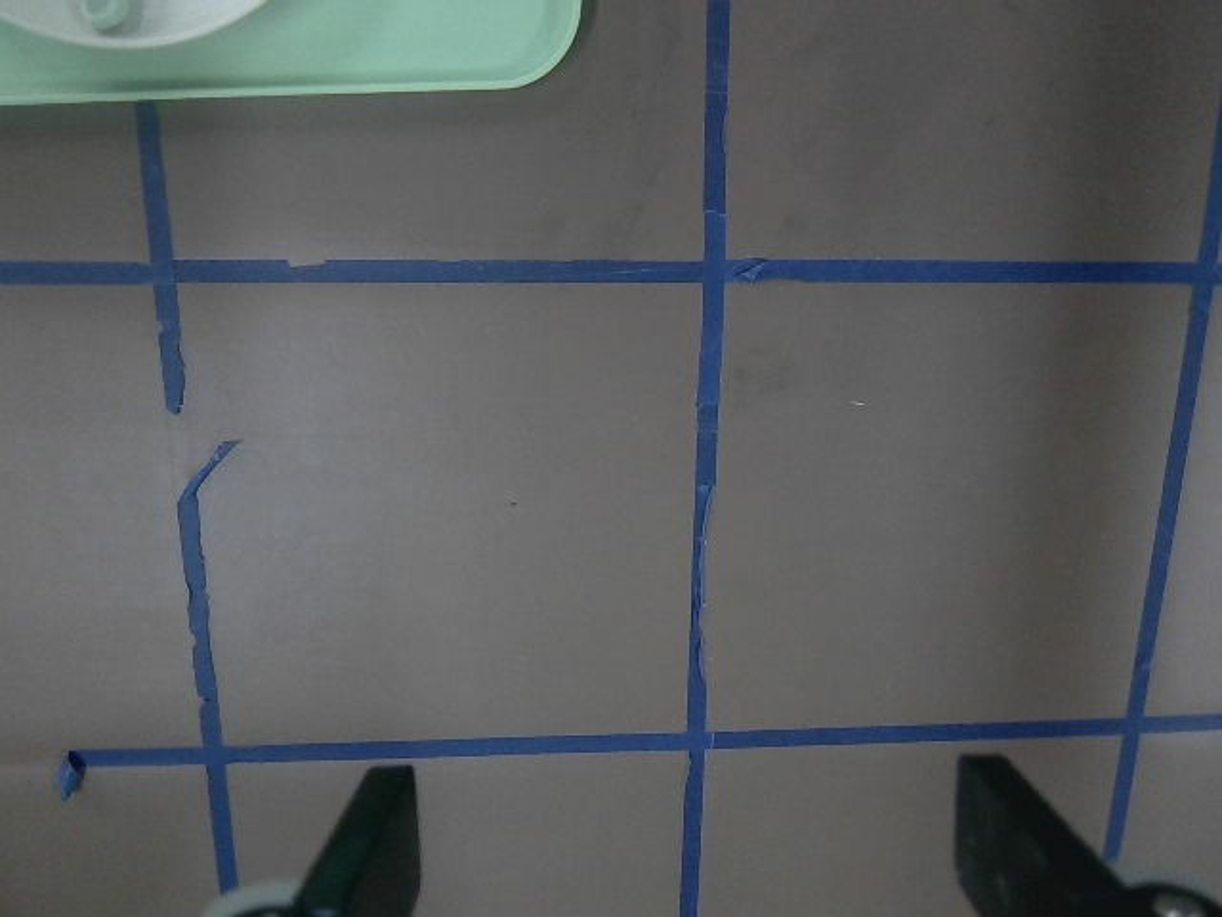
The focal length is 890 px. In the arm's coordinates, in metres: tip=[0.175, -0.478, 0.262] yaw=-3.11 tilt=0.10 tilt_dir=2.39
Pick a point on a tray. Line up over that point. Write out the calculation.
Tray: pixel (298, 46)
Spot straight below the gripper: (602, 484)
Offset right in the image ≈ -0.122 m
Offset up in the image ≈ 0.194 m
Image right, in the arm's axes = (cos(yaw), sin(yaw)) = (cos(-3.11), sin(-3.11)) = (-1.000, -0.032)
Image up, in the arm's axes = (-sin(yaw), cos(yaw)) = (0.032, -1.000)
Move = offset right × image right + offset up × image up = -0.122 × (-1.000, -0.032) + 0.194 × (0.032, -1.000) = (0.128, -0.190) m
New position = tip + move = (0.175, -0.478) + (0.128, -0.190) = (0.303, -0.668) m
Length of the move = √(0.128² + (-0.190)²) = 0.229 m
Already lined up (within 0.02 m)? 0.229 ≥ 0.02, so no
